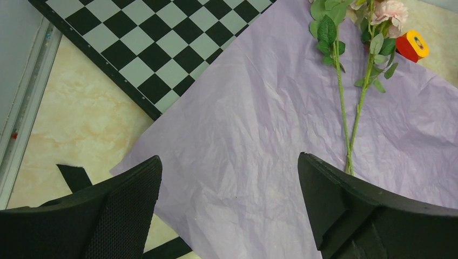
Which vertical line of a 3x3 composition grid lies farther from the flower stem at (x=349, y=163): left or right?
1) left
2) right
-> 1) left
Would a person facing the camera need to reach to their left to get the flower stem at (x=349, y=163)?
1) yes
2) no
-> 1) yes
